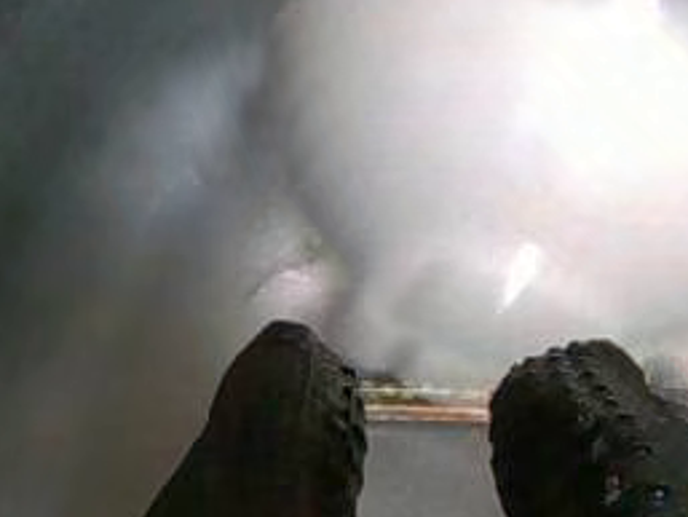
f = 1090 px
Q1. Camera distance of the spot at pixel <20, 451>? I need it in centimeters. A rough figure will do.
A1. 32 centimeters

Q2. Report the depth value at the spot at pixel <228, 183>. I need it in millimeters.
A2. 390 millimeters

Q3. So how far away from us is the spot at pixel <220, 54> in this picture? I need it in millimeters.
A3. 383 millimeters

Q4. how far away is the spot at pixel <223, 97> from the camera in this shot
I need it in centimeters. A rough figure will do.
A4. 39 centimeters

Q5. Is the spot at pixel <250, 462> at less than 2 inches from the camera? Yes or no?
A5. no

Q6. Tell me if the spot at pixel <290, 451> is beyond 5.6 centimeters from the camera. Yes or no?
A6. yes

